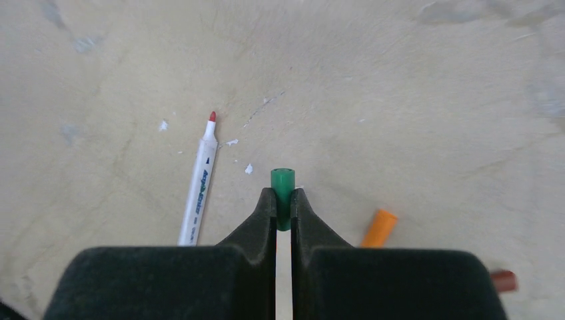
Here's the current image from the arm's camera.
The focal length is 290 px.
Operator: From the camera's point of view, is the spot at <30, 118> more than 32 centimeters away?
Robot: No.
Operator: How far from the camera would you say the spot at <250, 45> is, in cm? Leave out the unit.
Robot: 18.9
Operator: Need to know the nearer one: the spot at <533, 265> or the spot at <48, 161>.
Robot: spot at <533, 265>
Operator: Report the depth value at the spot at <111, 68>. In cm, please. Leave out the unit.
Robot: 21.0
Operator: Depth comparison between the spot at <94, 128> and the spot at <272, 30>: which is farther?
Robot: spot at <94, 128>
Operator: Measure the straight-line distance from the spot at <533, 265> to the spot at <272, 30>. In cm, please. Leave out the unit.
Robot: 21.8
